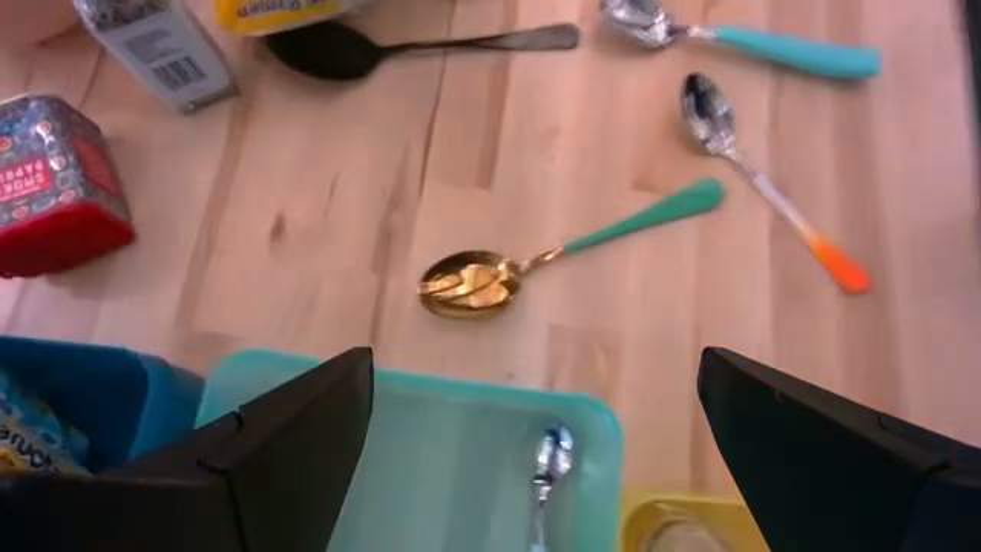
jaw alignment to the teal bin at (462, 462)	0.029 m left, 0.132 m down
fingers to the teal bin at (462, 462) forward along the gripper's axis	0.125 m
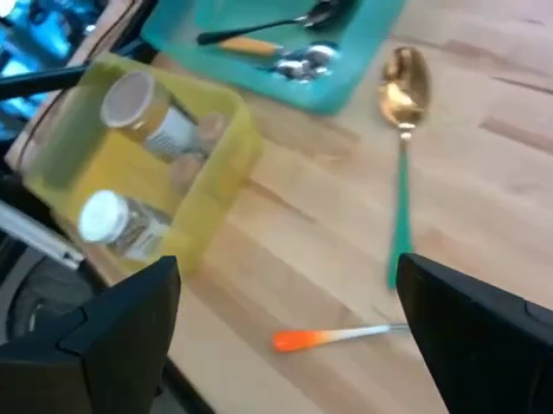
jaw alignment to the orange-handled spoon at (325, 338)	0.041 m right, 0.147 m down
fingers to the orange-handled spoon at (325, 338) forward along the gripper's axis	0.155 m
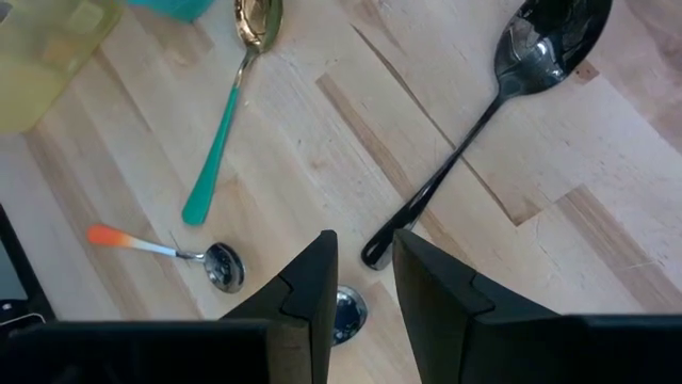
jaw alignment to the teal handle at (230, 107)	0.091 m left, 0.023 m up
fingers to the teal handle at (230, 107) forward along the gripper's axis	0.168 m
